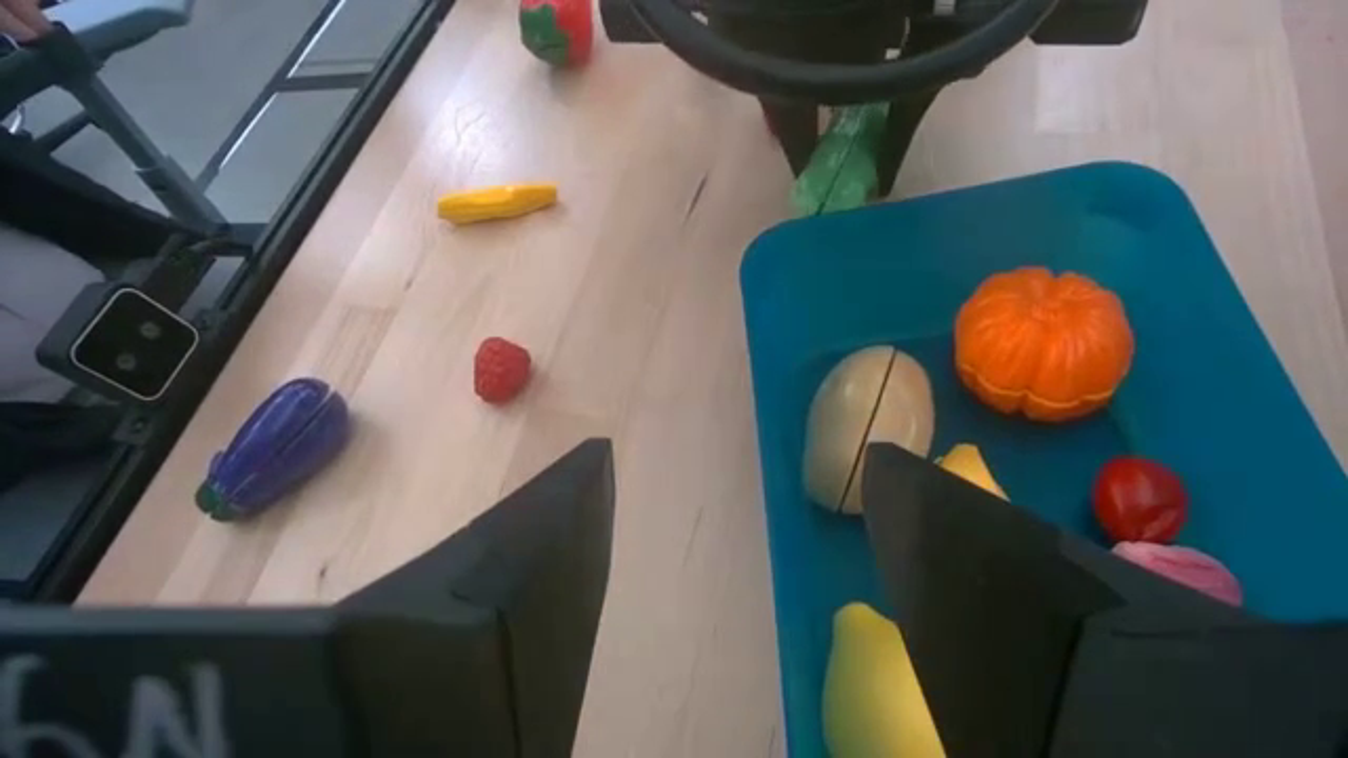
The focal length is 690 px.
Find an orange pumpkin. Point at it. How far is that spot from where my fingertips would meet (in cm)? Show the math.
Where the fingertips would meet: pixel (736, 495), depth ≈ 10.9 cm
Orange pumpkin: pixel (1043, 335), depth ≈ 21.0 cm
Forward = object depth − fingertip depth = 21.0 − 10.9 = 10.1 cm
Right of the fingertips ≈ 10.4 cm
Down from the fingertips ≈ -3.1 cm
Straight-line distance = √(forward² + right² + down²) = √(10.1² + 10.4² + (-3.1)²) = 14.8 cm
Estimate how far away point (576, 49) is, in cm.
40.0
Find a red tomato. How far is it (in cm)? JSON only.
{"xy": [1138, 500], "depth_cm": 19.9}
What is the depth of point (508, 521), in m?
0.08
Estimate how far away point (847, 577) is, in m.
0.22
